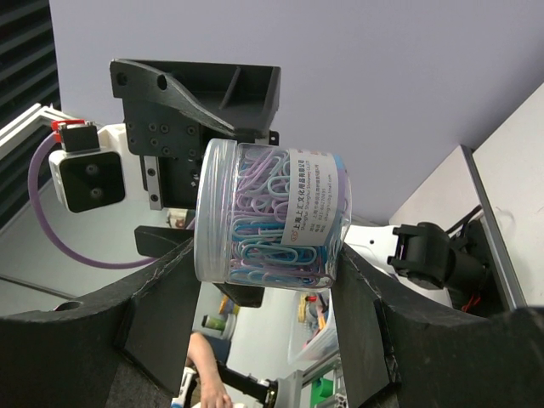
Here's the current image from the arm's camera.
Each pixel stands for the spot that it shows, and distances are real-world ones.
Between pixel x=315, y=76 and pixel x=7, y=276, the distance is 2.705 metres.
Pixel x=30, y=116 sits 0.772 metres from the camera.
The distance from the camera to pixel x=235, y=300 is 0.178 metres.
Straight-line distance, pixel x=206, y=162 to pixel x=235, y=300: 0.091 metres.
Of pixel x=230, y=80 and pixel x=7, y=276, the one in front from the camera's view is pixel x=230, y=80.
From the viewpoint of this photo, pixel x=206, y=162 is 0.115 metres away.
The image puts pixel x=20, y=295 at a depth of 2.278 metres.
